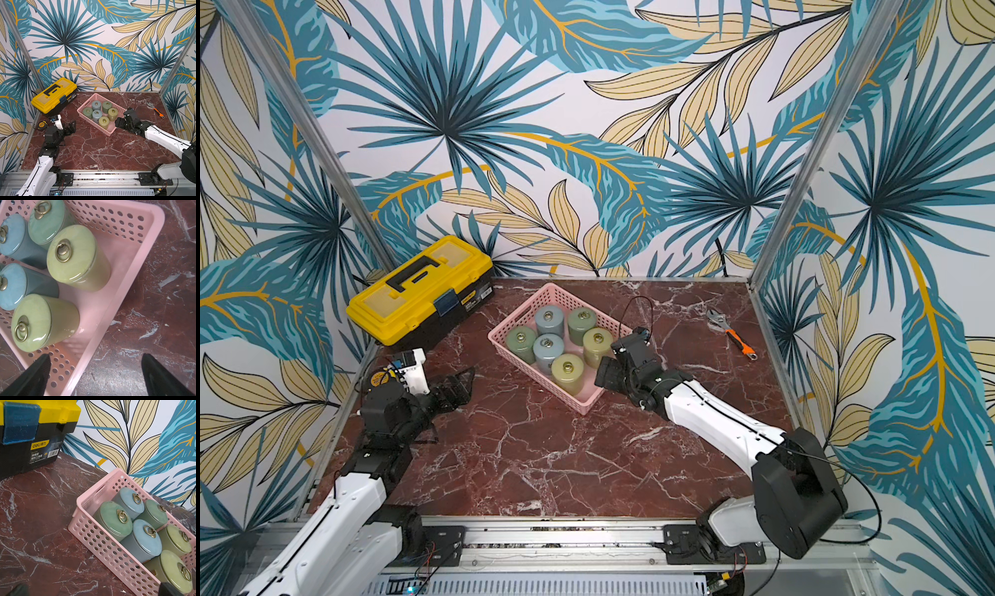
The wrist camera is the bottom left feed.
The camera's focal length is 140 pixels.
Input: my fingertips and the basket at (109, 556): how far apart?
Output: 19.0 centimetres
